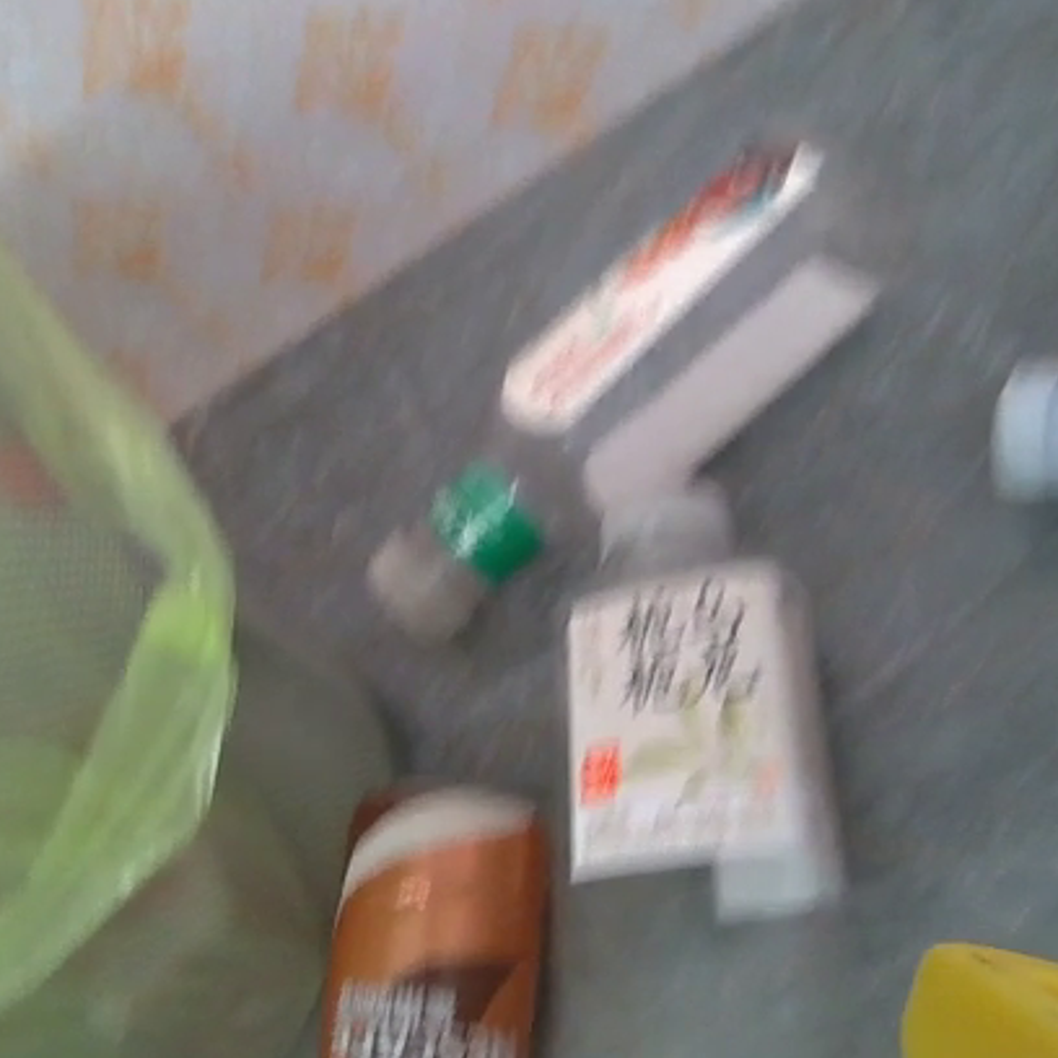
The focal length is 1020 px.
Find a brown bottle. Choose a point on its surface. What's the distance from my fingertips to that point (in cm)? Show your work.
Where the fingertips would meet: pixel (429, 989), depth ≈ 9.3 cm
Brown bottle: pixel (434, 994), depth ≈ 26.4 cm
Ahead = object depth - fingertip depth = 26.4 - 9.3 = 17.1 cm
Right of the fingertips ≈ 0.2 cm
Down from the fingertips ≈ 6.6 cm
Total distance = sqrt(ahead^2 + right^2 + down^2) = sqrt(17.1^2 + 0.2^2 + 6.6^2) = 18.3 cm
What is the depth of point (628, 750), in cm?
26.7
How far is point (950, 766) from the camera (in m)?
0.27
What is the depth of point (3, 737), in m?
0.21
